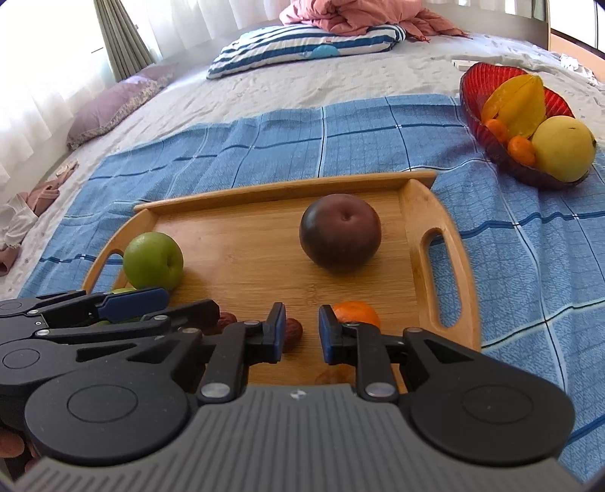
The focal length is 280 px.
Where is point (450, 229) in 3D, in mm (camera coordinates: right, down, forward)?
(113, -9, 190)

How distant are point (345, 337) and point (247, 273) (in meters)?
0.16

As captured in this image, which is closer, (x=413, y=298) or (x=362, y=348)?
(x=362, y=348)

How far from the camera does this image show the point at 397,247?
22.6 centimetres

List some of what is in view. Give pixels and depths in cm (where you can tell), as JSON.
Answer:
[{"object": "red bowl", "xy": [476, 113]}, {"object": "small orange", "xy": [357, 313], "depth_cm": 16.6}, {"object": "blue cloth", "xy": [264, 139], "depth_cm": 40.4}]

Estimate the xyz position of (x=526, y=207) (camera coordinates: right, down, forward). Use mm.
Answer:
(231, -34, 217)

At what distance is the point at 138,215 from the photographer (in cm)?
31.5

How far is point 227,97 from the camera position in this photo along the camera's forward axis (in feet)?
2.12

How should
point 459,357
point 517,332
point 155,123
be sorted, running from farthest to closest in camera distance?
point 155,123 → point 517,332 → point 459,357

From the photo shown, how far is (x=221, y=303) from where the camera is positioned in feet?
0.75

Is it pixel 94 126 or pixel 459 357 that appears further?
pixel 94 126

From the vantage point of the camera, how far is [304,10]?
71.7 cm

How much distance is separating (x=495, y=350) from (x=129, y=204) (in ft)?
1.49

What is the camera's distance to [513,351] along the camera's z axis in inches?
5.62

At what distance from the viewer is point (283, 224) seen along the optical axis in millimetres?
272

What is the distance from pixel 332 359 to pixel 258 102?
1.954ft

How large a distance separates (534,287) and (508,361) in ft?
0.22

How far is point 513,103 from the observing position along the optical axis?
0.24 m
